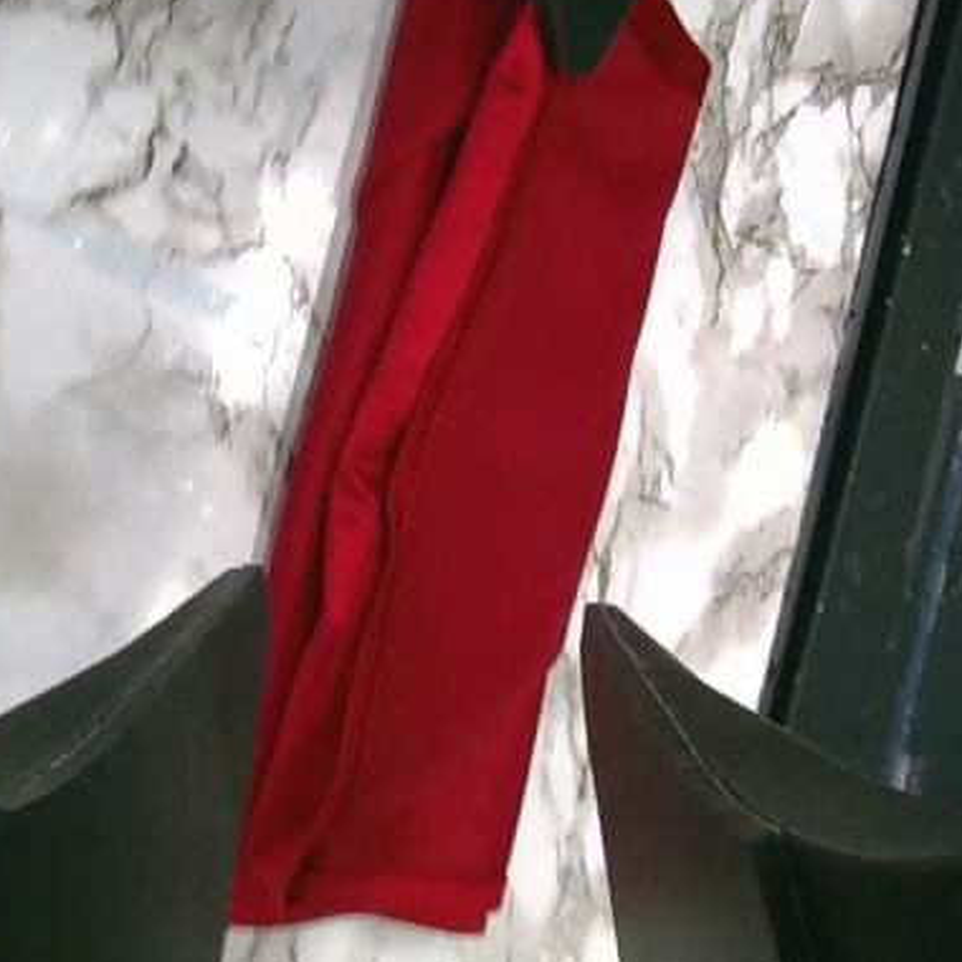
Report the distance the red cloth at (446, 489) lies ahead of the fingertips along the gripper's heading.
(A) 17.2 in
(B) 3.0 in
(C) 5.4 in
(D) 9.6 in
B
